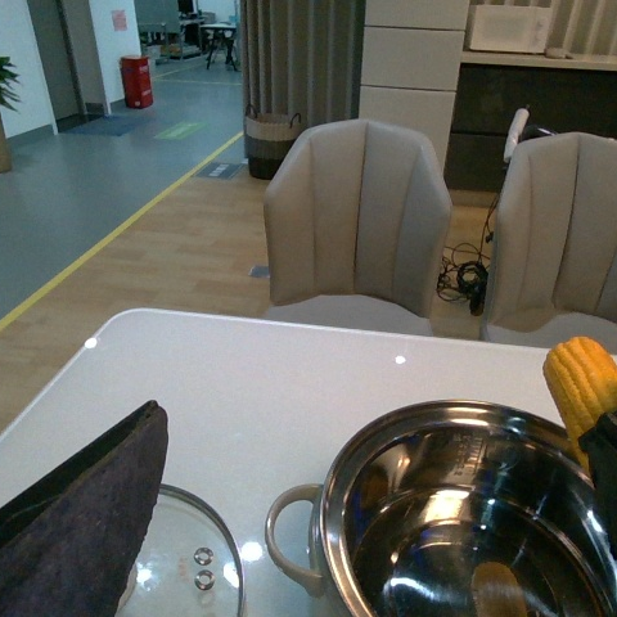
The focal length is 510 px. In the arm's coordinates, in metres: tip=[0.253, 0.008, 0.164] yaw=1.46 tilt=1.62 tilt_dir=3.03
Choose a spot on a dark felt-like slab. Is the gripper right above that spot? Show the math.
Dark felt-like slab: at (58, 522)
Going straight down, the gripper lands: below the picture
Offset right in the picture ≈ -0.046 m
Offset up in the picture ≈ -0.033 m, after correcting for the viewing angle (in raw pixels, the point is above the landing spot)
Picture right, in the arm's axes = (cos(yaw), sin(yaw)) = (cos(1.46), sin(1.46)) = (0.111, 0.994)
Picture up, in the arm's axes = (-sin(yaw), cos(yaw)) = (-0.994, 0.111)
Move = offset right * picture right + offset up * picture up = -0.046 * (0.111, 0.994) + (-0.033) * (-0.994, 0.111) = (0.028, -0.049) m
Target = tip + move = (0.253, 0.008) + (0.028, -0.049) = (0.281, -0.041) m
Length of the move = sqrt(0.028^2 + (-0.049)^2) = 0.056 m
Lined up (within 0.02 m)? 0.056 >= 0.02, so no
